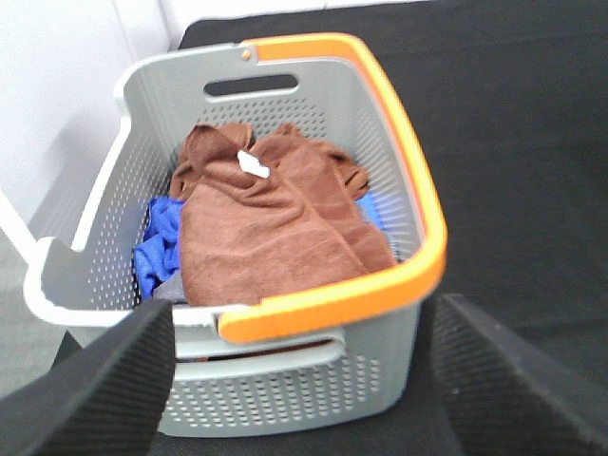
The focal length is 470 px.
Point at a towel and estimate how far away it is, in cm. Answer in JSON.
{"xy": [275, 223], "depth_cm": 46.1}
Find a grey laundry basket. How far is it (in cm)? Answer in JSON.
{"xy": [380, 133], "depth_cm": 44.1}
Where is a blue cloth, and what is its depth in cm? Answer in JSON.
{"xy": [157, 242], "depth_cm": 46.6}
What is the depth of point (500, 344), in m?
0.092
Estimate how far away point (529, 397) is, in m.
0.076
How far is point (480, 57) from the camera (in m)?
0.851
